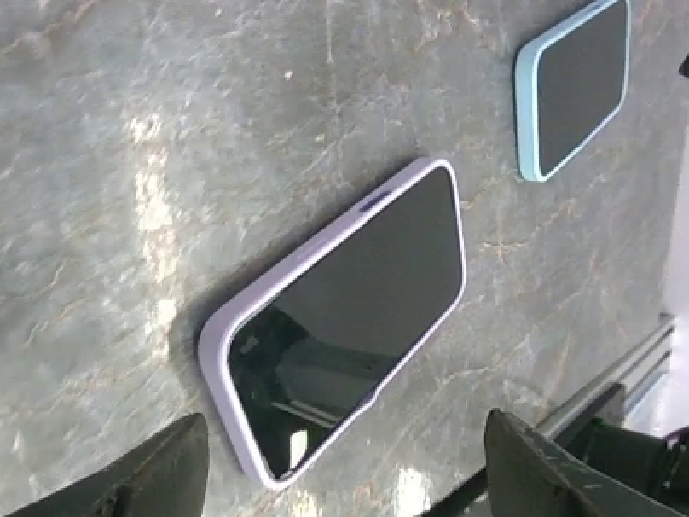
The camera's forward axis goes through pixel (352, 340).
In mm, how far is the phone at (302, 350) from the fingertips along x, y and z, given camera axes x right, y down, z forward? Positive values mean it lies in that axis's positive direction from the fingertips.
(-16, -15, 93)
